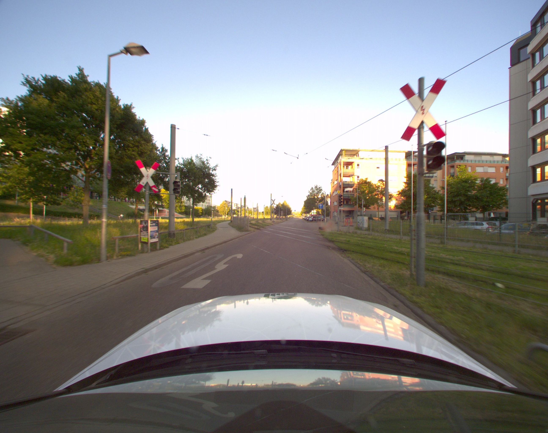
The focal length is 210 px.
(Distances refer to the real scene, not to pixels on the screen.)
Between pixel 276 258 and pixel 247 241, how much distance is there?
4939 mm

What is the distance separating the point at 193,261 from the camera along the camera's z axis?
7091 mm

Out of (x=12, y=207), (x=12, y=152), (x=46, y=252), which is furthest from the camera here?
(x=12, y=207)

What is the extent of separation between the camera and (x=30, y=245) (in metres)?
7.89

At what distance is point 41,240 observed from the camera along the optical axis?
25.4ft

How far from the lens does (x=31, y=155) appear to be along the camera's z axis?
40.8 ft

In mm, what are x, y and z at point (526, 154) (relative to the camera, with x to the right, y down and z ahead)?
(30776, -7412, 25368)

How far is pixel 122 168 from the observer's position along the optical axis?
15.2 meters

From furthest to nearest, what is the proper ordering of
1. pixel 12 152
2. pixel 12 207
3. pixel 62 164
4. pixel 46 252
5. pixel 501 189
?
pixel 501 189
pixel 12 207
pixel 62 164
pixel 12 152
pixel 46 252

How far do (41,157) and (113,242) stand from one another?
846 centimetres

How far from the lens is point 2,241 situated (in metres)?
8.46

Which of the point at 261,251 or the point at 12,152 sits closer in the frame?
the point at 261,251

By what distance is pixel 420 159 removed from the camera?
14.0 ft

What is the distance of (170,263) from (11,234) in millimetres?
9342

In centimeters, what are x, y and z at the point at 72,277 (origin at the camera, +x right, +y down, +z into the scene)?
(-495, 148, 494)

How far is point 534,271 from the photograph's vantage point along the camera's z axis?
526 cm

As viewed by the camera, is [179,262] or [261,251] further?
[261,251]

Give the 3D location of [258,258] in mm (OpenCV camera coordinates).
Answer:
(-710, 1547, 7428)

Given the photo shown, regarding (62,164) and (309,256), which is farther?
(62,164)

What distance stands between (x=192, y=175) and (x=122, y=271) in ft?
81.0

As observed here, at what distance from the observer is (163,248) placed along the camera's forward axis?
879 cm

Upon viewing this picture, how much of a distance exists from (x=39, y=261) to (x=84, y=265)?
1561mm

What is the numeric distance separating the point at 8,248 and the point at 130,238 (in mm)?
3742
